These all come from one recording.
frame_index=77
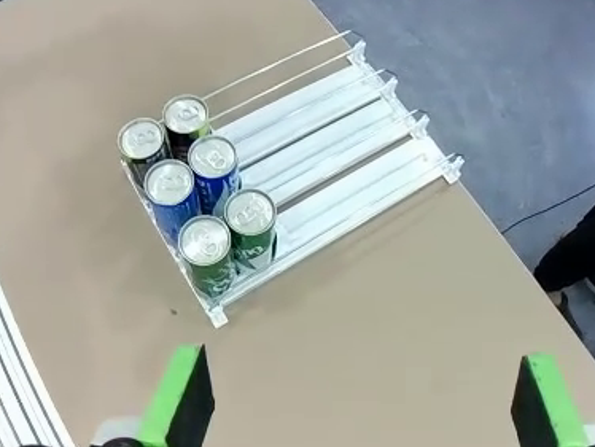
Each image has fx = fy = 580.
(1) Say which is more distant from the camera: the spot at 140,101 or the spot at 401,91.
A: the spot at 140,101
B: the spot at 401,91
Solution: B
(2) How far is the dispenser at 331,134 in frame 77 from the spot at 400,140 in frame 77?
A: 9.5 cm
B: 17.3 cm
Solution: A
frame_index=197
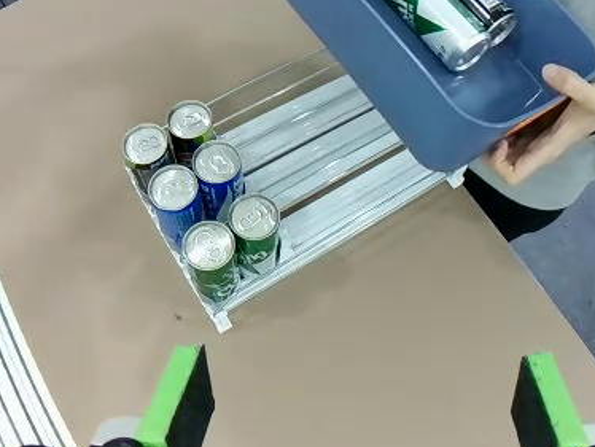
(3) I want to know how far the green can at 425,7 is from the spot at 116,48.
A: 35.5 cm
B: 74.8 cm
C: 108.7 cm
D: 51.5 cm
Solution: D
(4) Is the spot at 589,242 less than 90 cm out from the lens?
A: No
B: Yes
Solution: A
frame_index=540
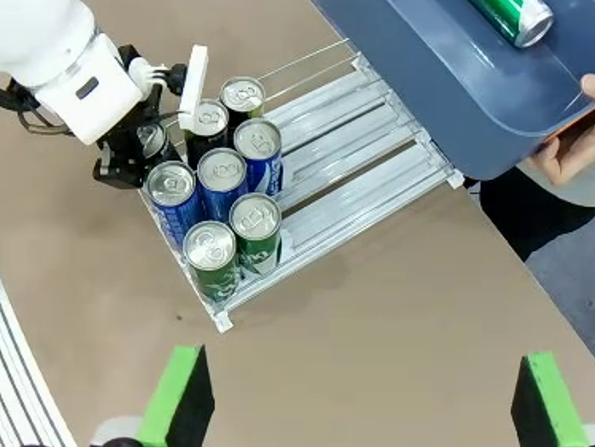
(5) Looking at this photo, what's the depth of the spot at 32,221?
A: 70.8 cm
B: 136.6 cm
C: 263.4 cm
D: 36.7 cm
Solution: A
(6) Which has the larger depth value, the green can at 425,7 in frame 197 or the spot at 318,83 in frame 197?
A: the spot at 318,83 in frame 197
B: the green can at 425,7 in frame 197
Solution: A
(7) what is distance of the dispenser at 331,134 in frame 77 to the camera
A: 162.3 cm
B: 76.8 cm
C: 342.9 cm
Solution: B
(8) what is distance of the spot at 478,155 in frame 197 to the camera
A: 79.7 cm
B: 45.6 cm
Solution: B
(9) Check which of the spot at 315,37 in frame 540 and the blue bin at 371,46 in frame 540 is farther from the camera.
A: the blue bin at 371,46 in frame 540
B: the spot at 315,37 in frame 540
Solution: B
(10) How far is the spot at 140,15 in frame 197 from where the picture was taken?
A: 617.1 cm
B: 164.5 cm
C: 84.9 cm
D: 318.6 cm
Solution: C
